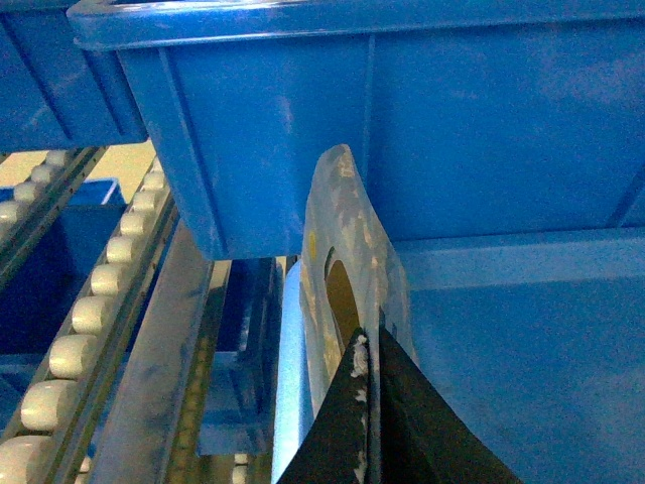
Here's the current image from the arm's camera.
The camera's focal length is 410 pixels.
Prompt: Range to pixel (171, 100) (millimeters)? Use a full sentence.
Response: Pixel (171, 100) is at a depth of 205 mm.

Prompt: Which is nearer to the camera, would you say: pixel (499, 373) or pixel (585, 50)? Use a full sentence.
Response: In the depth comparison of pixel (499, 373) and pixel (585, 50), the closer one is pixel (585, 50).

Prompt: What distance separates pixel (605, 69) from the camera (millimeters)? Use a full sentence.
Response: From the look of it, pixel (605, 69) is 212 mm from the camera.

